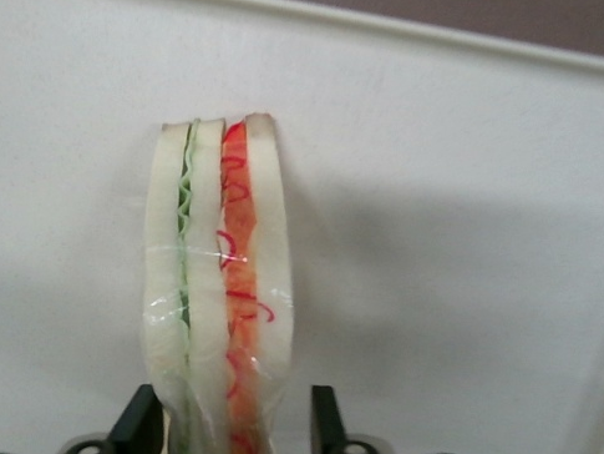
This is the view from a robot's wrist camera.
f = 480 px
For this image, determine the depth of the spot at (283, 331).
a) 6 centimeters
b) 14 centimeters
b
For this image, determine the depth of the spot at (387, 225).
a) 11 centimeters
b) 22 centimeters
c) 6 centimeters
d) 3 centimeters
b
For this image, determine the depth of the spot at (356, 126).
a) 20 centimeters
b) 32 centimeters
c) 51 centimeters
a
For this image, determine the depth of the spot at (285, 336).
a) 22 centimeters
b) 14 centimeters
b
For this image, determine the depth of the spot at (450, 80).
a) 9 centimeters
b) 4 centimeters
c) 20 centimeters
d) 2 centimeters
c
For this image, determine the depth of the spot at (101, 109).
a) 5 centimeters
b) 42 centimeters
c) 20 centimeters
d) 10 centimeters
c
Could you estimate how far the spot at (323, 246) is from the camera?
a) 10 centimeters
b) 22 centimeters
b
